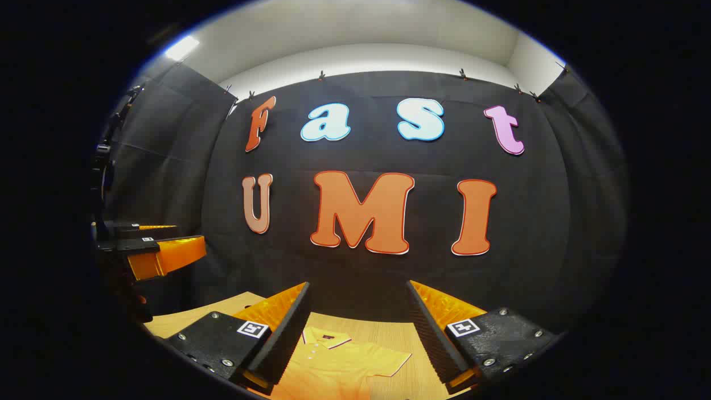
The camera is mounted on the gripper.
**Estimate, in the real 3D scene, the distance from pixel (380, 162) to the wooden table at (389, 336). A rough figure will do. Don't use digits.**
Seventy-four centimetres

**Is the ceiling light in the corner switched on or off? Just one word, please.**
On

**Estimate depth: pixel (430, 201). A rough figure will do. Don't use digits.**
Fifty-eight centimetres

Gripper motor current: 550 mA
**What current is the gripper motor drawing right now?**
550 mA

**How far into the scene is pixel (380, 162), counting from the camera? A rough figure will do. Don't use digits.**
Sixty-three centimetres

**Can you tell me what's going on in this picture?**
A gripper's open jaws point over a table with a yellow shirt lying on it, in front of a black curtain decorated with big letters.

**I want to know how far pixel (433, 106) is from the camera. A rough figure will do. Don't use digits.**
Sixty-five centimetres

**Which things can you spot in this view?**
A yellow collared shirt, a wooden table, colourful letters on a black curtain, and black and orange grippers.

